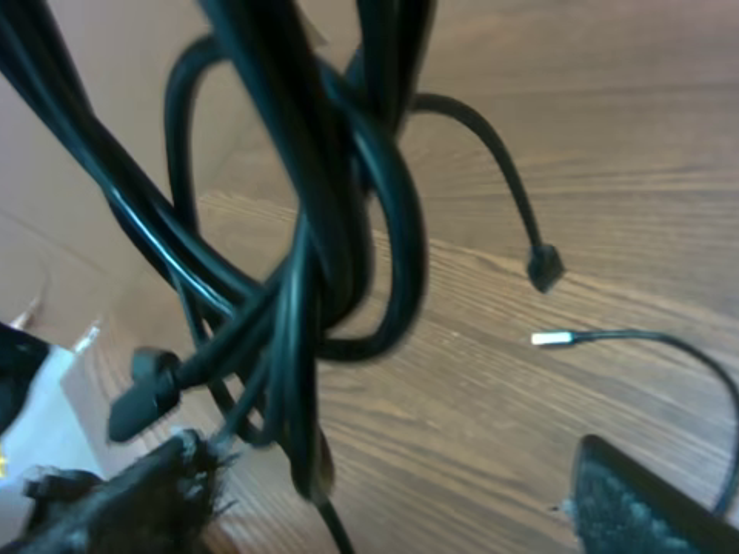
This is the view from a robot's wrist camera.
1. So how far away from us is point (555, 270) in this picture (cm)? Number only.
41.4
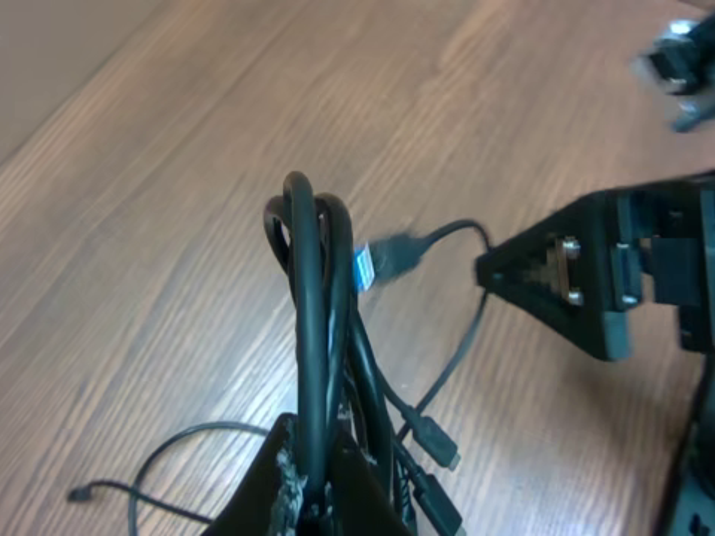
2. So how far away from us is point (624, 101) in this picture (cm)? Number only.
59.1
